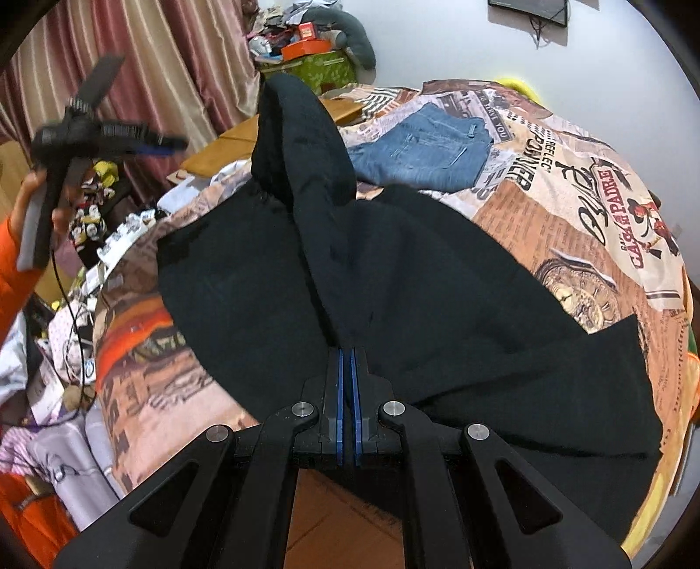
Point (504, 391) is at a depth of 113 mm.
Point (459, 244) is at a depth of 211 mm.
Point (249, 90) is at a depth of 1298 mm.
